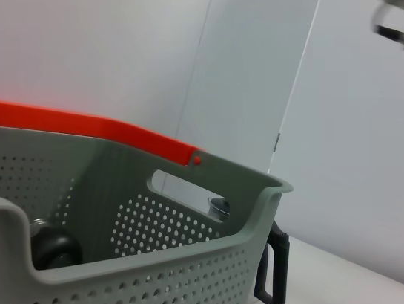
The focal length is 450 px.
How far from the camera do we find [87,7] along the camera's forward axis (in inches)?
19.10

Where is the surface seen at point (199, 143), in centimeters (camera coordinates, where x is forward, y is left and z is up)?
(73.3, 0.4, 1.5)

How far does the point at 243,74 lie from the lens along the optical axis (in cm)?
78.7

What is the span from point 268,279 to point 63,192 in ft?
1.004

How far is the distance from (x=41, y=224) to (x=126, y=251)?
0.097 meters

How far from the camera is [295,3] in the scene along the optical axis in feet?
2.878

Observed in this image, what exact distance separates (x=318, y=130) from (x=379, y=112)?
0.415 ft

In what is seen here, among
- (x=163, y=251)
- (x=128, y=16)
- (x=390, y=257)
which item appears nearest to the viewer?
(x=163, y=251)

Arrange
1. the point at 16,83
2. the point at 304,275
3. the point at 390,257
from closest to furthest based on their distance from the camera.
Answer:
1. the point at 16,83
2. the point at 304,275
3. the point at 390,257

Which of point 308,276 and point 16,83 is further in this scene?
point 308,276

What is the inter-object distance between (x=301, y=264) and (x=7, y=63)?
59.9 cm

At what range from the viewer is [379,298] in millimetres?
742

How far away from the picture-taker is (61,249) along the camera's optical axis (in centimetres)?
45.1

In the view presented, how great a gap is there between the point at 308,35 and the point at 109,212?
648mm

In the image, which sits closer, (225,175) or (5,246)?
(5,246)

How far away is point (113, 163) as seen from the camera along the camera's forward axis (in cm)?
52.0

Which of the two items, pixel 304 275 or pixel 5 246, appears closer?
pixel 5 246

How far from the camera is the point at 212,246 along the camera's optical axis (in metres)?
0.296

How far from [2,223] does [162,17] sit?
0.453 meters

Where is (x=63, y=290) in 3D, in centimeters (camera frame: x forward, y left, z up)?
(21.2, 6.4, -6.5)

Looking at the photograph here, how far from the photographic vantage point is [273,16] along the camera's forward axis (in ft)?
2.673

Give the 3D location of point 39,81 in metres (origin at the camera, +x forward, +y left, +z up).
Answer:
(0.462, 0.165, 0.072)

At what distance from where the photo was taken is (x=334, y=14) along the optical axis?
0.955 m
